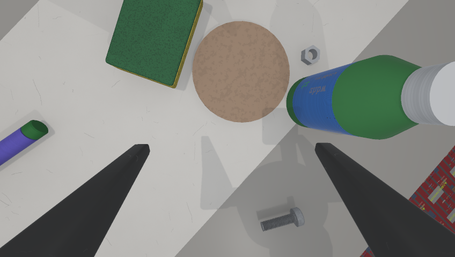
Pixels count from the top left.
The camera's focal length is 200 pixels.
Q: How far must I push the gripper forward so the fingertips line up with the nut (cm)? Reply in plain English.
A: Measured along the approach axis, the fingertips are short of the nut by 13.4 cm.
Q: How far must I push the gripper forward so the fingertips line up with the bolt (cm)? Reply in plain English.
A: Measured along the approach axis, the fingertips are short of the bolt by 5.8 cm.
Q: How far must I push the gripper forward so the fingertips line up with point (118,149) (cm)? Reply in plain English.
A: Measured along the approach axis, the fingertips are short of point (118,149) by 7.5 cm.
Q: How far must I push the gripper forward so the fingertips line up with the sponge (cm)? Reply in plain English.
A: Measured along the approach axis, the fingertips are short of the sponge by 9.1 cm.
Q: How far must I push the gripper forward so the fingertips line up with the bottle (cm)? Reply in plain English.
A: Measured along the approach axis, the fingertips are short of the bottle by 2.4 cm.
